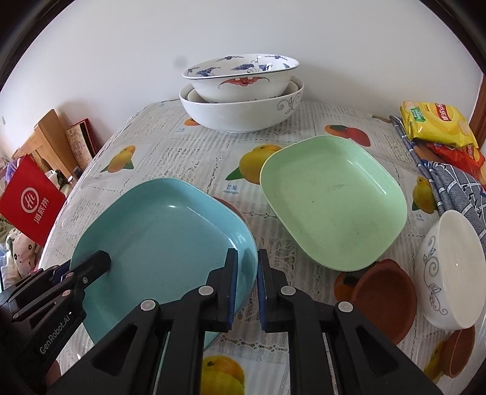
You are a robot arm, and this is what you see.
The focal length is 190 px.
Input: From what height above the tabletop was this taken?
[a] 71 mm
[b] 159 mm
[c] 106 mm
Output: [b] 159 mm
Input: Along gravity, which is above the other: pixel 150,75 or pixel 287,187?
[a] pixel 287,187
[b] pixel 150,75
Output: [b] pixel 150,75
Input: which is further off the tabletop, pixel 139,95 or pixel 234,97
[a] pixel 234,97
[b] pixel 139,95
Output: [a] pixel 234,97
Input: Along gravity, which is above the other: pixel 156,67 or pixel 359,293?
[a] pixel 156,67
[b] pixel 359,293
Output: [a] pixel 156,67
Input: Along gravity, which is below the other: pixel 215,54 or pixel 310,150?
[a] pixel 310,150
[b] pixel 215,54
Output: [a] pixel 310,150
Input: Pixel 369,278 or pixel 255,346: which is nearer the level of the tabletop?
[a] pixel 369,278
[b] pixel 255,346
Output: [b] pixel 255,346
